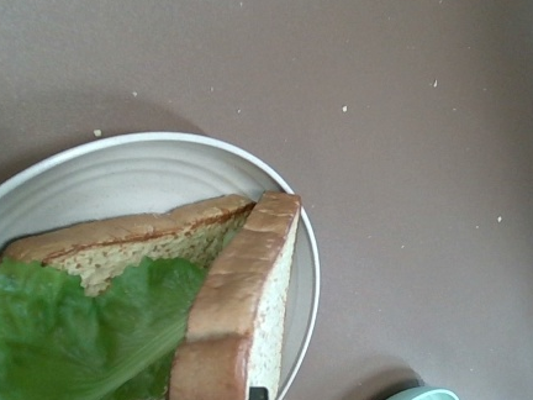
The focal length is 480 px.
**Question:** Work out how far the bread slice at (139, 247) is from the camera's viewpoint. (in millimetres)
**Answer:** Approx. 189 mm.

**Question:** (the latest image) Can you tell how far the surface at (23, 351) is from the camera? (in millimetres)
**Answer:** Approx. 147 mm.

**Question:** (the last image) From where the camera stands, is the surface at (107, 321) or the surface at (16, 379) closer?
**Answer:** The surface at (16, 379).

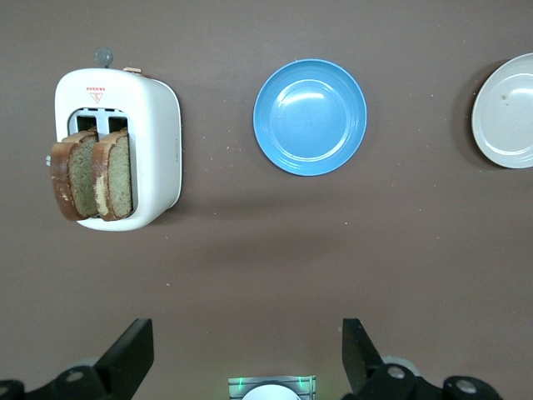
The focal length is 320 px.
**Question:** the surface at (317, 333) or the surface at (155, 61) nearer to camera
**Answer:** The surface at (155, 61).

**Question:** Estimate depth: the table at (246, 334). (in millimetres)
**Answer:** Approx. 689 mm.

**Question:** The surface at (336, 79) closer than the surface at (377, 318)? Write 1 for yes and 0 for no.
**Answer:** 1

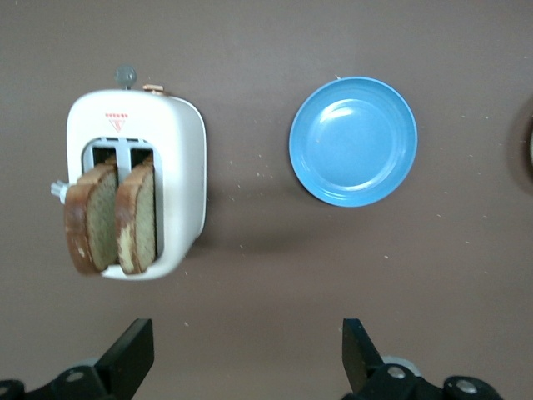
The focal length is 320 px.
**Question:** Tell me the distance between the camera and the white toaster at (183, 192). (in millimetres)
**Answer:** Approx. 378 mm.

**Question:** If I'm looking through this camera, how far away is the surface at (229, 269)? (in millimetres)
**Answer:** Approx. 565 mm.

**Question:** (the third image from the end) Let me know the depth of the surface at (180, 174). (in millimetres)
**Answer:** Approx. 211 mm.

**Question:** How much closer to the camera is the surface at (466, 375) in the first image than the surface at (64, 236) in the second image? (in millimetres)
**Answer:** 131 mm.

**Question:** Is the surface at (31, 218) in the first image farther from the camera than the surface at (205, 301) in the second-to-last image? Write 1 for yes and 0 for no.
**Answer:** 0

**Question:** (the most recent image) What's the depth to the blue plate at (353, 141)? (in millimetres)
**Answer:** Approx. 513 mm.

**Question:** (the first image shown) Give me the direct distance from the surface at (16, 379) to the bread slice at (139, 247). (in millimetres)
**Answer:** Approx. 65 mm.

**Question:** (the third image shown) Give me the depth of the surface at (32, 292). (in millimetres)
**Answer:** Approx. 562 mm.

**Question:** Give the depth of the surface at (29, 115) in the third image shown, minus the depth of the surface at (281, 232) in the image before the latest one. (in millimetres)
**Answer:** -145 mm.

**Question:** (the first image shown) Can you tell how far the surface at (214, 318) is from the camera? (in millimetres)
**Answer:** Approx. 128 mm.

